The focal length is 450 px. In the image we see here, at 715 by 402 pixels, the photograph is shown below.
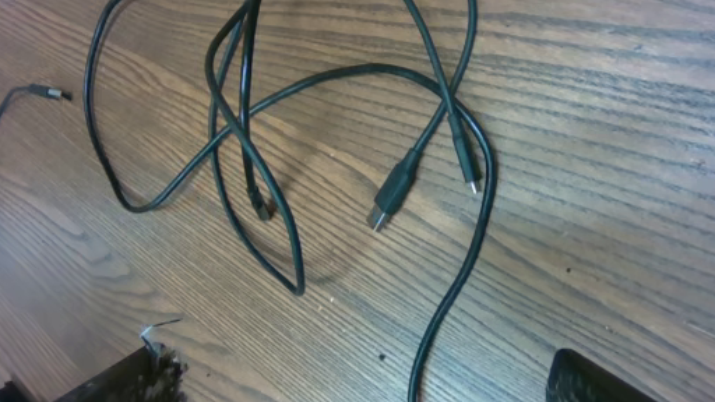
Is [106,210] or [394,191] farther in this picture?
[106,210]

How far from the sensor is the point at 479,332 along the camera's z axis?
234 mm

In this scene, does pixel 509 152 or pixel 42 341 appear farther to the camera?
pixel 42 341

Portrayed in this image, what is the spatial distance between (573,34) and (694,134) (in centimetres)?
6.8

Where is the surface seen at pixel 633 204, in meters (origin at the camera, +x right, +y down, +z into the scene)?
(0.123, 0.002, 0.198)

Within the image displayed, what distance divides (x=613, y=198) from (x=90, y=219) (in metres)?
0.397

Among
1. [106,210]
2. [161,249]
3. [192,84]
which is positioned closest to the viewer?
[192,84]

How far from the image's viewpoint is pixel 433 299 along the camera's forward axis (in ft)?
0.807

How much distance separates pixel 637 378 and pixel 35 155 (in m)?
0.503

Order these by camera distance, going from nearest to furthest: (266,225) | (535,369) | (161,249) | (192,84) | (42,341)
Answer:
1. (535,369)
2. (266,225)
3. (192,84)
4. (161,249)
5. (42,341)

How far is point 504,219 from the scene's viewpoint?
0.226 meters

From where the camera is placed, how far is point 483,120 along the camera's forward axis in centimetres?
22.9

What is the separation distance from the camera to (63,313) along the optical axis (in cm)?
42.2

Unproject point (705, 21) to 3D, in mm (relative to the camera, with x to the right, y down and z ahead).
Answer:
(145, -74, 183)

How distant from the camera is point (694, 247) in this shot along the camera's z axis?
188mm

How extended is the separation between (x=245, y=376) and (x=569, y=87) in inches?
10.65

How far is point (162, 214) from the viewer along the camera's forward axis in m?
0.349

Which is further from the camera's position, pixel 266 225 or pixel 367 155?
pixel 266 225

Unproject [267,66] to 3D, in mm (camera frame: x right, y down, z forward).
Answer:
(-58, -87, 293)

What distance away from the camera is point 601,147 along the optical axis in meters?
0.203

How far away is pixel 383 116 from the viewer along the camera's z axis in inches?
10.07

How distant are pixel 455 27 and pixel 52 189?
387 mm

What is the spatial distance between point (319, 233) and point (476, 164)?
0.106 meters
